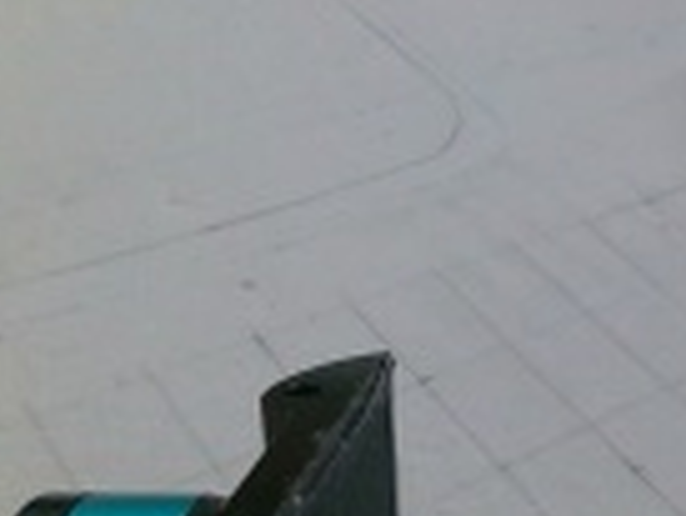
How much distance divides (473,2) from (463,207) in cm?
10.1

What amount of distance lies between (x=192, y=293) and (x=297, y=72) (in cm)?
8.6

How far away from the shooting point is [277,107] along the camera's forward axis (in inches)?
10.45

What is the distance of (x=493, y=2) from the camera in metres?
0.318

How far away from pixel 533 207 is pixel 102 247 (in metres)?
0.088

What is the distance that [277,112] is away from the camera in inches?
10.35

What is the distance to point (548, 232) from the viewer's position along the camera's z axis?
23.3cm

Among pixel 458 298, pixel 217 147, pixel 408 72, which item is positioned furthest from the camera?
pixel 408 72

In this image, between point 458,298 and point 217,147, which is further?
point 217,147

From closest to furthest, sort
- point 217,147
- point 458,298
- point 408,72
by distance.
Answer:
point 458,298
point 217,147
point 408,72

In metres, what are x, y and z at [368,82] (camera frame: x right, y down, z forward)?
(0.008, -0.042, 0.277)

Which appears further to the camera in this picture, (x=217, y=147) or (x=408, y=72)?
(x=408, y=72)

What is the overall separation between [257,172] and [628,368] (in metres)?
0.091

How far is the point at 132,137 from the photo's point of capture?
0.251 metres

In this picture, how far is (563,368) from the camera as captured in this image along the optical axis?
199 mm

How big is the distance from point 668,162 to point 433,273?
0.250ft

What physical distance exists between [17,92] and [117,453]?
4.36 inches

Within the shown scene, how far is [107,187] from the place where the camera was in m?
0.236

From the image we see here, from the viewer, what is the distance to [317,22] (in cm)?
30.0

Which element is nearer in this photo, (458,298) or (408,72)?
(458,298)

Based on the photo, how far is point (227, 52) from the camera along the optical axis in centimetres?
28.3

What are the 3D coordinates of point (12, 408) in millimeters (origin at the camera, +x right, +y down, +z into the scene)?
(-51, 25, 187)

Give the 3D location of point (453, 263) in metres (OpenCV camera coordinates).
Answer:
(0.023, 0.001, 0.223)
